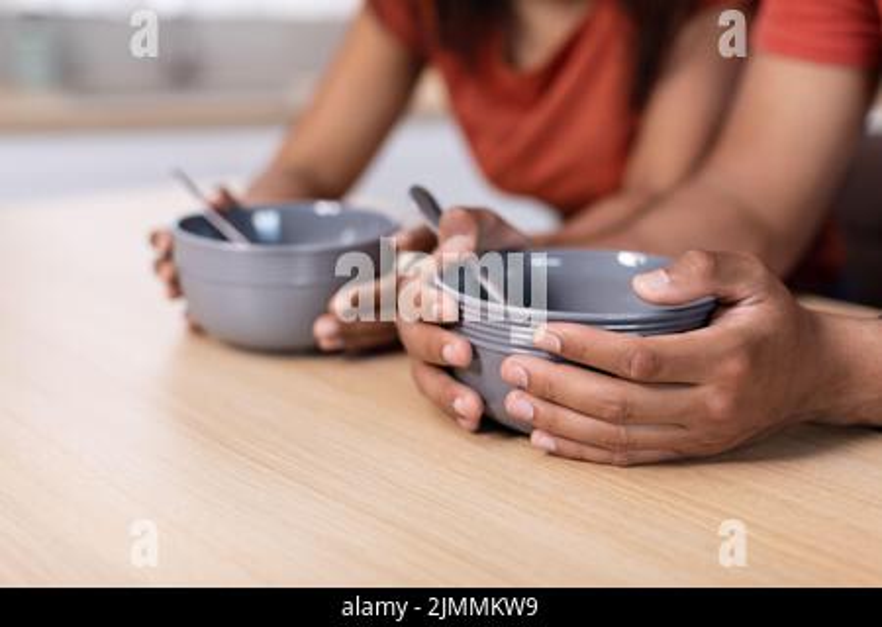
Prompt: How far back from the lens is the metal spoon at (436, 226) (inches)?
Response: Approximately 35.4 in.

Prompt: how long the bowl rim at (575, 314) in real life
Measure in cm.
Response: My estimate is 13.6 cm.

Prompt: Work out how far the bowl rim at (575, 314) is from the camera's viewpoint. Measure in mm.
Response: Depth: 776 mm.

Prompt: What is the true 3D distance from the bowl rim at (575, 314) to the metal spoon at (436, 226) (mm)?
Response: Straight line: 147 mm.

